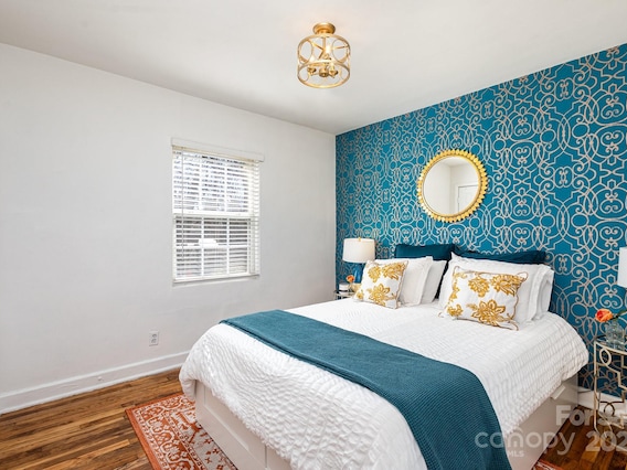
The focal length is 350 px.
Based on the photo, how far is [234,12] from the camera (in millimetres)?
2040

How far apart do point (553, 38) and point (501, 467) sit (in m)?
2.52

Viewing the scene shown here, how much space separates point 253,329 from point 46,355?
1.70m

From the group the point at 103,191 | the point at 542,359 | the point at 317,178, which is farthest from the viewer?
the point at 317,178

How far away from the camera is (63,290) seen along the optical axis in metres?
2.65

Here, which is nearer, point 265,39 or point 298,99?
point 265,39

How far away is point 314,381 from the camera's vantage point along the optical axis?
4.92 feet

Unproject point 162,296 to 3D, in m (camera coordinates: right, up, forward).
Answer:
(-1.35, -0.55, 3.14)

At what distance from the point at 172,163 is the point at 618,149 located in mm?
3456

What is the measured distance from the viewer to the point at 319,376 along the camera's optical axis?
1.52 metres

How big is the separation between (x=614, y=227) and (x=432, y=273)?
1.28m

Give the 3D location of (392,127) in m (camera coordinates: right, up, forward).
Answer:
(0.87, 1.18, 3.83)

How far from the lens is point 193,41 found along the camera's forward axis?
234 cm

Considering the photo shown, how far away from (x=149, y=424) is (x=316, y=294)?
2.36m

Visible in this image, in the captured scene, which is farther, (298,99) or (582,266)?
(298,99)

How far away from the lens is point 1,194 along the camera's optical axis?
2.40 m

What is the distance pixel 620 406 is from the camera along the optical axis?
2.37 meters

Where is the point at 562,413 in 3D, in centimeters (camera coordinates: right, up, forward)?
(164, -118, 229)

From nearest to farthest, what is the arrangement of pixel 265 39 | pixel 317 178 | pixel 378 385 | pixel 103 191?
pixel 378 385 < pixel 265 39 < pixel 103 191 < pixel 317 178

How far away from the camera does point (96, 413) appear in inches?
96.0

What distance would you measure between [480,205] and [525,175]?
0.43 meters

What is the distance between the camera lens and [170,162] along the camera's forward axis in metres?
3.15

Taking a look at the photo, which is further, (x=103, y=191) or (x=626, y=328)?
(x=103, y=191)
